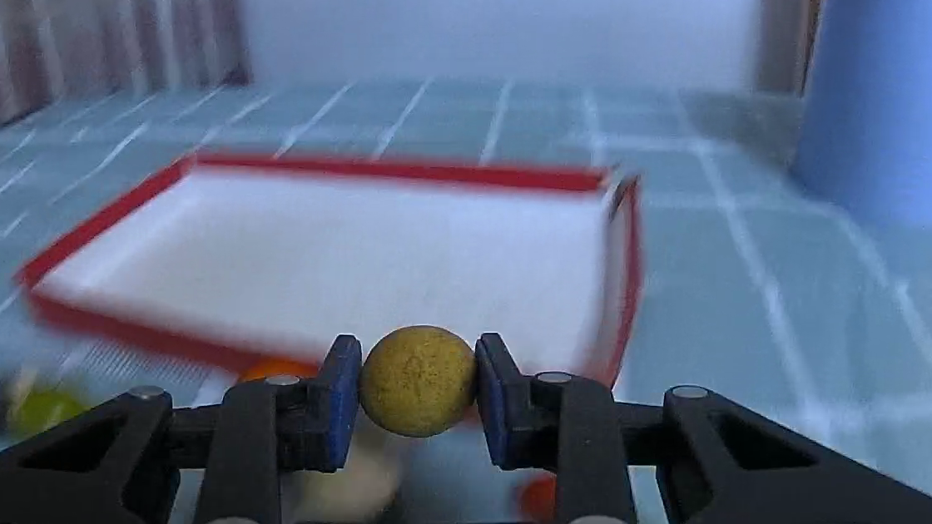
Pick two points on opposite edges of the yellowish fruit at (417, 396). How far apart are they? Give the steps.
Actual span ≈ 2.3 cm
Opposite edges: (417, 326), (417, 437)
Span in pixels = 437 − 326 = 111 px
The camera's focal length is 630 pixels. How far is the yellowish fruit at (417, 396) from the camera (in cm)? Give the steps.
Distance from the camera = focal length × actual span / span in pixels = 630 × 2.3 / 111 = 13.1 cm
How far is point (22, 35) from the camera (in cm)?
96.0
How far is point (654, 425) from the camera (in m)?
0.086
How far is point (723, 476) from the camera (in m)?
0.062
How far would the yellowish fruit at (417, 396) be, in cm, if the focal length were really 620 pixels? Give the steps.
Distance from the camera = focal length × actual span / span in pixels = 620 × 2.3 / 111 = 12.8 cm
